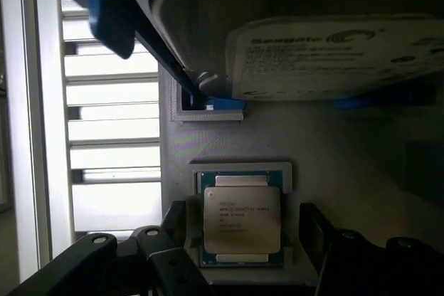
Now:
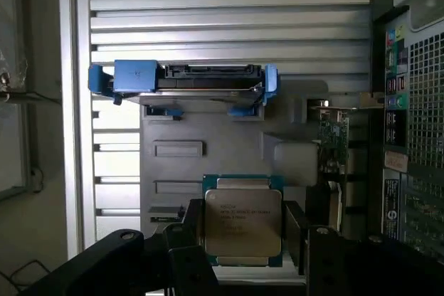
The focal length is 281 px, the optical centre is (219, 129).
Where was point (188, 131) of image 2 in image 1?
[257, 141]
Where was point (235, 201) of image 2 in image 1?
moved
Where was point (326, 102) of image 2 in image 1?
out of view
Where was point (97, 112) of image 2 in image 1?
[75, 109]
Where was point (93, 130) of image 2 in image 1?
[70, 143]
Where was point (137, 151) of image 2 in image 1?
[156, 181]
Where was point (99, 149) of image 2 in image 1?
[82, 180]
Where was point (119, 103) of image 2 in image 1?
[124, 44]
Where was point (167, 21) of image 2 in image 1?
out of view
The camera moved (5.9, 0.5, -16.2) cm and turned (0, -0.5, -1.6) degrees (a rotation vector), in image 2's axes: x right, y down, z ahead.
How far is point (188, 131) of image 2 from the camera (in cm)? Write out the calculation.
Match in image 1: (257, 141)
Lens distortion: small
Corrected for the turn = (257, 141) rotated by (0, 0.5, 1.6) degrees = (259, 142)
Shift in x = 259 - 188 = 71 px
Pixels from centre = 259 - 219 = 40 px
Depth = (focal length * move right - pixels from centre * move ahead) / shift = (281 * 5.9 - 40 * (-16.2)) / 71 = (1657.9 - (-648)) / 71 = 2305.9 / 71 = 32.5 cm
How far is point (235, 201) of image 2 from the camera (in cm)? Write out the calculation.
Match in image 1: it moved, so can't triangulate
Estimated depth ≈ 13.9 cm
